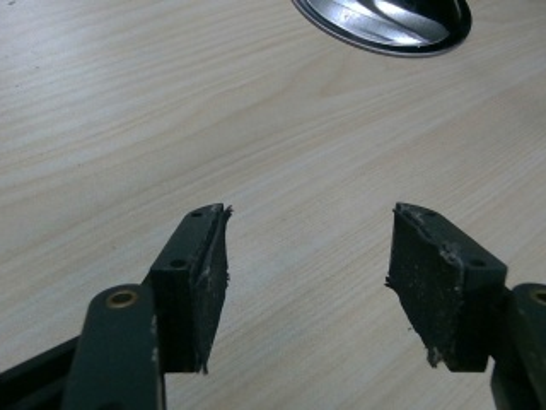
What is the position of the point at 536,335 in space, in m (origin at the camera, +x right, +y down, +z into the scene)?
(0.039, 0.019, 0.053)

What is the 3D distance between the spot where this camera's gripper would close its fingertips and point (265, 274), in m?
0.06

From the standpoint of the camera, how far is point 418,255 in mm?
82

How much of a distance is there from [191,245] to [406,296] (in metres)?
0.05

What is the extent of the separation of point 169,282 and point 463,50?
0.935 ft

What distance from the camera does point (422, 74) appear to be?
0.25 metres

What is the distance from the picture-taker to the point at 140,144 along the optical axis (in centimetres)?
18.5

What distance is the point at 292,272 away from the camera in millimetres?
163

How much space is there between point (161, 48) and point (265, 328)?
0.565 feet

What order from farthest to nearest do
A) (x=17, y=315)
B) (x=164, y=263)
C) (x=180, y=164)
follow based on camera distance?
1. (x=180, y=164)
2. (x=17, y=315)
3. (x=164, y=263)

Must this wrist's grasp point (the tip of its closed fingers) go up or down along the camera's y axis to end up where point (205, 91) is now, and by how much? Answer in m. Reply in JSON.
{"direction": "up", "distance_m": 0.071}

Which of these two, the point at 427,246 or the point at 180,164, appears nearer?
the point at 427,246

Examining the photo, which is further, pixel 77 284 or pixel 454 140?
pixel 454 140

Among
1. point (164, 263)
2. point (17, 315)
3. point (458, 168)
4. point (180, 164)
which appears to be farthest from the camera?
point (458, 168)

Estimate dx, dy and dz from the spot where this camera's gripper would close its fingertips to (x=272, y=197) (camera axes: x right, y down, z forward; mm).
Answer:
(-12, -11, 68)

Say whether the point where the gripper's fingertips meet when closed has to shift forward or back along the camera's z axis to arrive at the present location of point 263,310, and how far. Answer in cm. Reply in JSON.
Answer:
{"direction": "forward", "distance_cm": 4.0}

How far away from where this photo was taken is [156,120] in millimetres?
194

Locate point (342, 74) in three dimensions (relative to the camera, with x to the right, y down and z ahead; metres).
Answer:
(0.044, -0.083, 0.235)

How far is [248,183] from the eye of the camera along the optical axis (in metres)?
0.18

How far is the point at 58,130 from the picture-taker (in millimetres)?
181

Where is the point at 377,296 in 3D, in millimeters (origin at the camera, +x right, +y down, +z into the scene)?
(47, 41, 164)

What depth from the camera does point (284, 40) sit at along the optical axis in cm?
24.3

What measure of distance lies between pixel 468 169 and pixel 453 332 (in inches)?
6.58

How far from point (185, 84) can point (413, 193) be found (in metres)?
0.14

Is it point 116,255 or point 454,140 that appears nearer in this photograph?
point 116,255

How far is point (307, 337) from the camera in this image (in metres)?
0.15
